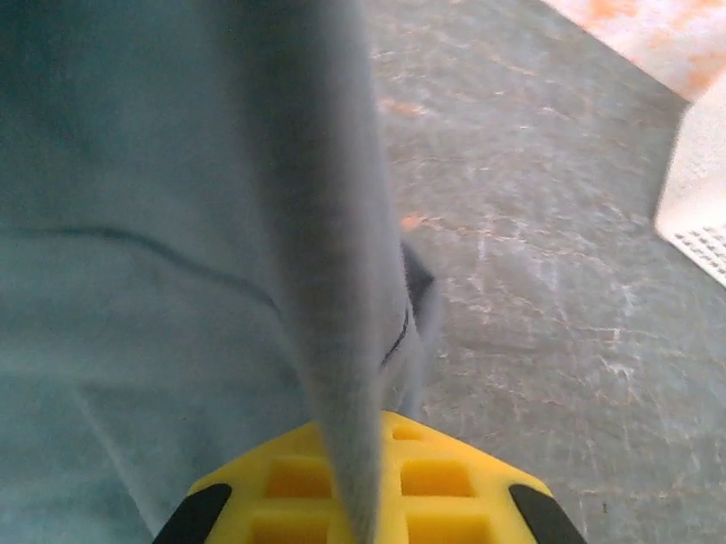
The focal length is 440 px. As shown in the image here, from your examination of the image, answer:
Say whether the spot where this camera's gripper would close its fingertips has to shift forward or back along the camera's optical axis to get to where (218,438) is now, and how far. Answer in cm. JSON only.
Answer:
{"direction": "forward", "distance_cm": 11.0}

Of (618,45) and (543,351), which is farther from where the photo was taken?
(618,45)

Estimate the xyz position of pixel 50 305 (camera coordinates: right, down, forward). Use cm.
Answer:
(-13.7, 1.6, 19.0)

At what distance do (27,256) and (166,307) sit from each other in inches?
2.37

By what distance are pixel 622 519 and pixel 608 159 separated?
0.314 metres

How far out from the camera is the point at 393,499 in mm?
61

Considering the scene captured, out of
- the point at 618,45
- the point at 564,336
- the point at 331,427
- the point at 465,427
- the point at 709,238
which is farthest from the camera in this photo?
the point at 618,45

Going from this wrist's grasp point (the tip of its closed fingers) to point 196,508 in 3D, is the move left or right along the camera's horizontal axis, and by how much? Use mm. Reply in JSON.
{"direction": "left", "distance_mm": 23}

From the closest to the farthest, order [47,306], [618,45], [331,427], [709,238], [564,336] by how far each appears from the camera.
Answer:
[331,427], [47,306], [564,336], [709,238], [618,45]

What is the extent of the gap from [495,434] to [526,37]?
15.21 inches

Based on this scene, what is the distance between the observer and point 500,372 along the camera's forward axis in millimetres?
308

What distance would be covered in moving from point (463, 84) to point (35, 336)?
36.0 centimetres

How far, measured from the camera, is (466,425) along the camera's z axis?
0.286 meters

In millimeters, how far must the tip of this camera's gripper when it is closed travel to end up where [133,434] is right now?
149

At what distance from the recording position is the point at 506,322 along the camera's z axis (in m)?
0.324

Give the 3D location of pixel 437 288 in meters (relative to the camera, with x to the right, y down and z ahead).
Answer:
(0.049, 0.014, 0.311)

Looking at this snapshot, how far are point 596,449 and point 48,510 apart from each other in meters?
0.326

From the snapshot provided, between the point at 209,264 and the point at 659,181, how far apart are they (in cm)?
44.9

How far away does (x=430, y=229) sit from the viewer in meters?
0.327

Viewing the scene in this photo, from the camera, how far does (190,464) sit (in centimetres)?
19.8

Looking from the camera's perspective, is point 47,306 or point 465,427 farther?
point 465,427

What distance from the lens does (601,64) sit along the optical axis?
48.1cm

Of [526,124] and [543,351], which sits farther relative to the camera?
[526,124]

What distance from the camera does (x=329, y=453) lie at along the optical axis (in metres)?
0.073

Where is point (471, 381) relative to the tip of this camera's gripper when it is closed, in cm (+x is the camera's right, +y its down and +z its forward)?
(6.9, 4.1, 20.4)

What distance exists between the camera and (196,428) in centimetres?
20.2

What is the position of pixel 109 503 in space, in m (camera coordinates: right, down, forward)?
(-0.110, 0.100, 0.187)
